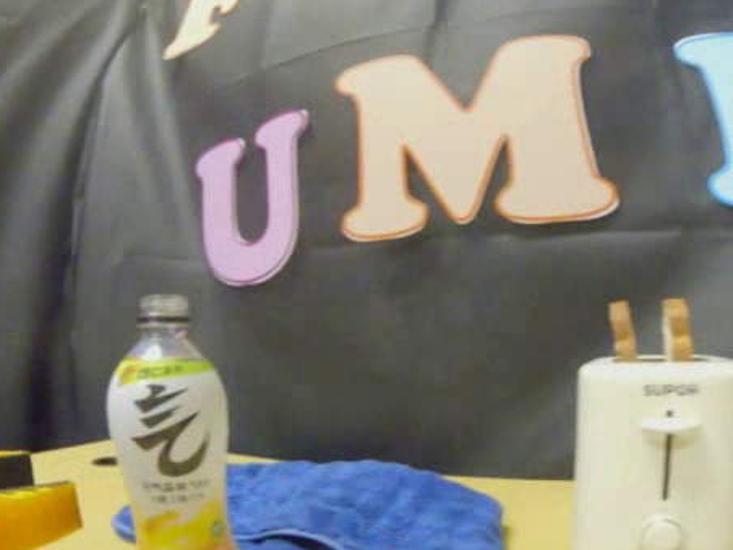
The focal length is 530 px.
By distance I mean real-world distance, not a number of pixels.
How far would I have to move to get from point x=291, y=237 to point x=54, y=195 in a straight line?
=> 67.1cm
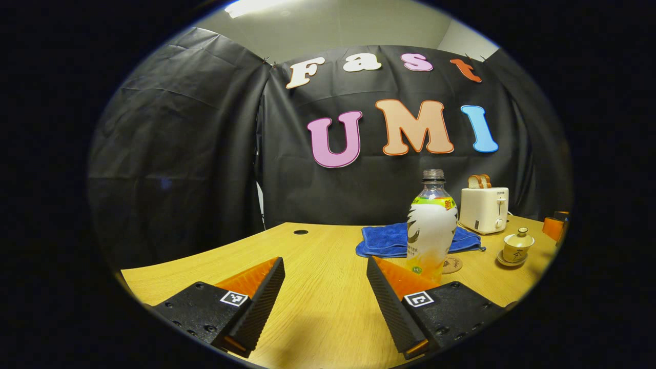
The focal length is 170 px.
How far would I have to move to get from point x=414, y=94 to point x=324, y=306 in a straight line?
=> 105.9cm
